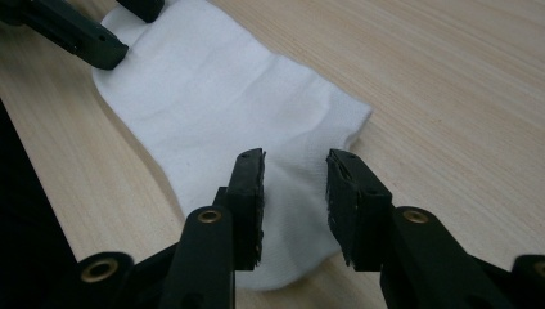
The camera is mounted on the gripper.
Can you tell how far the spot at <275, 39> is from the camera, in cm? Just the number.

16.6

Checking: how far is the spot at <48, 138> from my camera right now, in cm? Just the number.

14.7

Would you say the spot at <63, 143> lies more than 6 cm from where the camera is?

yes

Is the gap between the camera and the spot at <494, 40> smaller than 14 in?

yes

